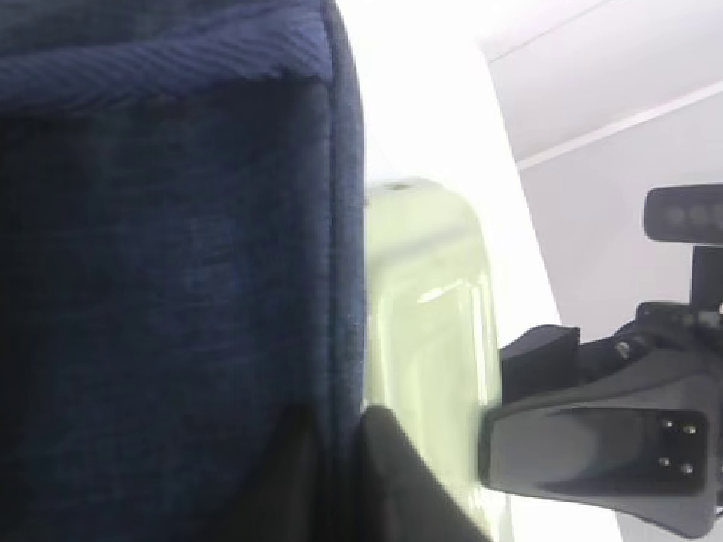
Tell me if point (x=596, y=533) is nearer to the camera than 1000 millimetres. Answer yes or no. Yes
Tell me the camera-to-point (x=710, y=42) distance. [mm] Around 797 millimetres
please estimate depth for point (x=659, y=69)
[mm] Around 840 millimetres
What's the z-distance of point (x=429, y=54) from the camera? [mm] Around 595 millimetres
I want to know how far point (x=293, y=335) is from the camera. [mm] Around 104 millimetres
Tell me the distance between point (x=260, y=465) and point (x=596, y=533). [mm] Around 588 millimetres
